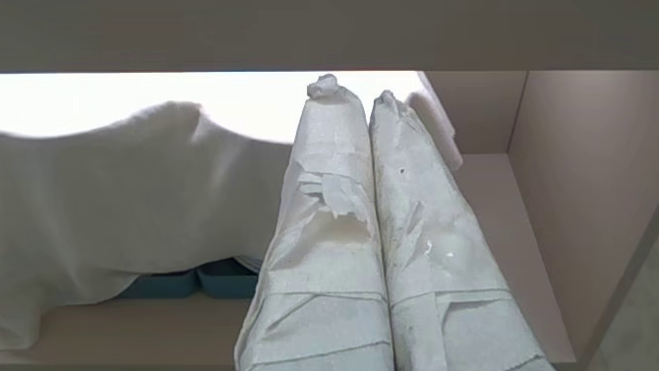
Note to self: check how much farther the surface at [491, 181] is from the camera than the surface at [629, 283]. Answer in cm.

30.0 cm

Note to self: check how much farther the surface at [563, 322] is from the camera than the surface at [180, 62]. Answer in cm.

32.1 cm

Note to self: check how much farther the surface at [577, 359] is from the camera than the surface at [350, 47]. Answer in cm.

29.1 cm

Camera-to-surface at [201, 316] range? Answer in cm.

74.0 cm

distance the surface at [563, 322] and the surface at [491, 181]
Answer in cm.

23.7 cm

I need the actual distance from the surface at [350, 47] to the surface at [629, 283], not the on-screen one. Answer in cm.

37.8 cm

